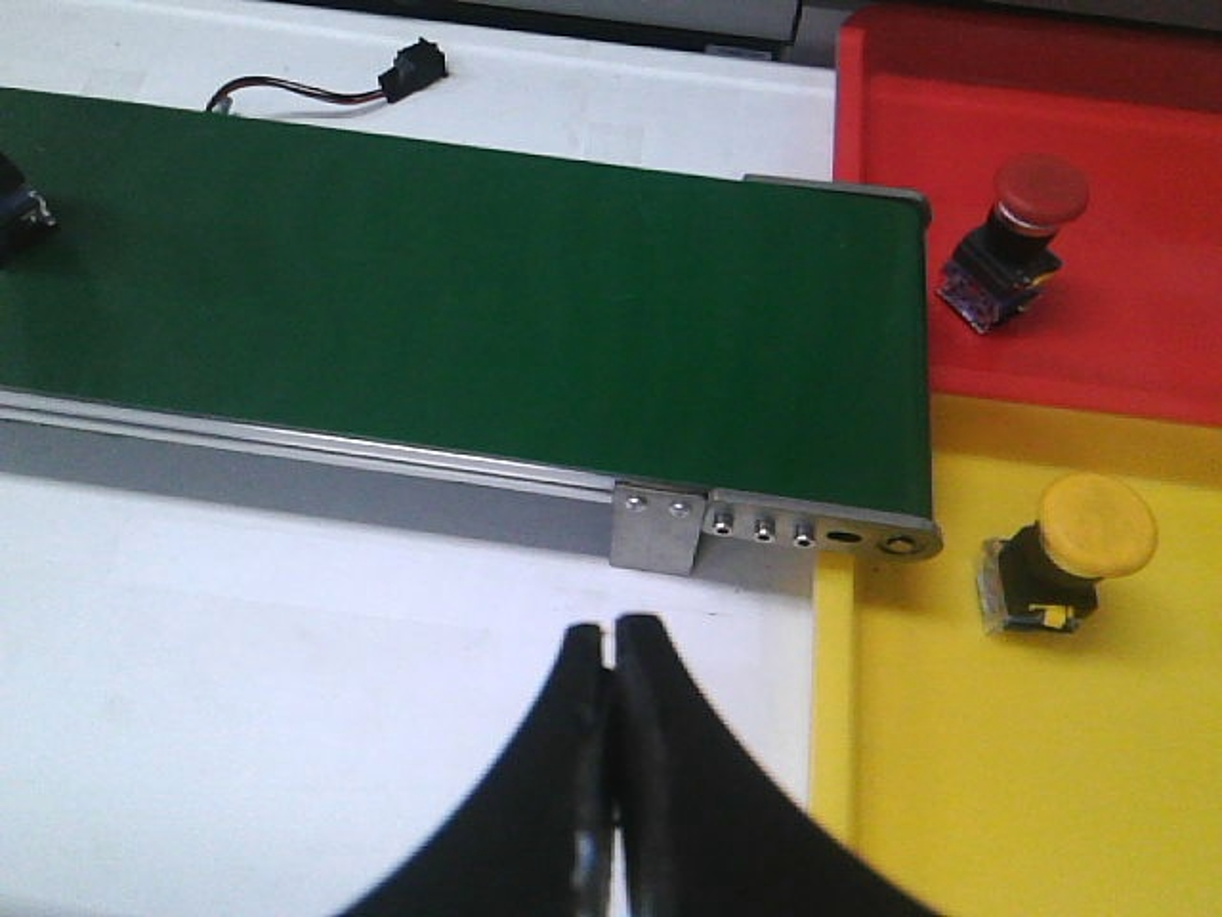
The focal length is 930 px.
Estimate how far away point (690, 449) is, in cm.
33.1
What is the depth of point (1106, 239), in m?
0.48
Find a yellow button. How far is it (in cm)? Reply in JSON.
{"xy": [1096, 526], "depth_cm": 31.1}
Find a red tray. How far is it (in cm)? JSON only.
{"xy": [948, 90], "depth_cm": 53.3}
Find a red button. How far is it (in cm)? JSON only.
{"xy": [1041, 190], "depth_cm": 38.6}
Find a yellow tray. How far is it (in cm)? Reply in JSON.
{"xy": [1024, 774], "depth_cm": 33.7}
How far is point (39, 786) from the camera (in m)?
0.34
